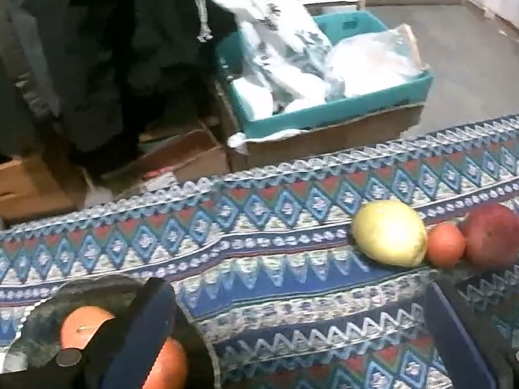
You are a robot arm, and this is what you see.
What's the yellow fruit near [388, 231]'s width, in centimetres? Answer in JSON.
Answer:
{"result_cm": 7.4}
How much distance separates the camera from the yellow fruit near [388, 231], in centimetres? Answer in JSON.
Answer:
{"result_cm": 33.7}
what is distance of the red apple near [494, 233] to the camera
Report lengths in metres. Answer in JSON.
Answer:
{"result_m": 0.337}
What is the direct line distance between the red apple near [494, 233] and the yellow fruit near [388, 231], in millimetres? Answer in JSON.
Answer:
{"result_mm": 118}
